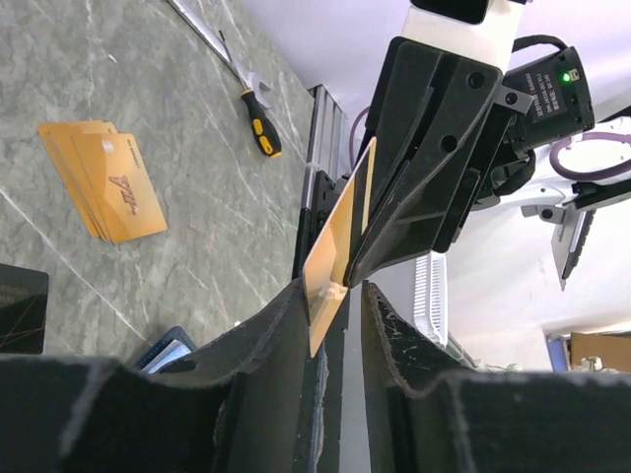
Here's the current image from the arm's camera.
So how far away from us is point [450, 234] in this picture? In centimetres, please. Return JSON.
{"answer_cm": 23.4}
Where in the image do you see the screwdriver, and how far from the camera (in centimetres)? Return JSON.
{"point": [260, 122], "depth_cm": 52.4}
